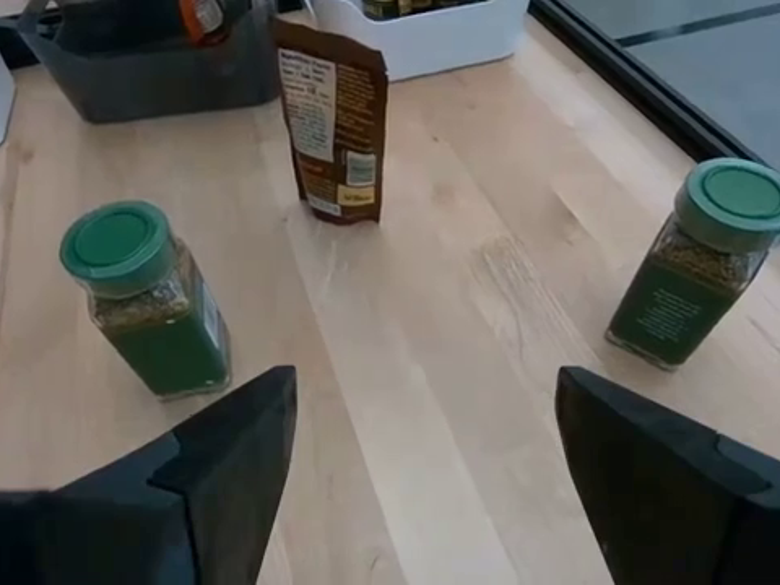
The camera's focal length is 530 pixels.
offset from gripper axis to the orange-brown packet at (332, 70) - left by 36mm, up by 71mm
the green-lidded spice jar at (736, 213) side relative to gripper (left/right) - right
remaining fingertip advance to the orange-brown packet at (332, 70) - 227mm
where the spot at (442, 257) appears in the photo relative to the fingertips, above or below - above
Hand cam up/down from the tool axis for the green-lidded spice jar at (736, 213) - up
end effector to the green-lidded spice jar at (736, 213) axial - 112mm
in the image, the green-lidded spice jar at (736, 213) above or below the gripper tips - above
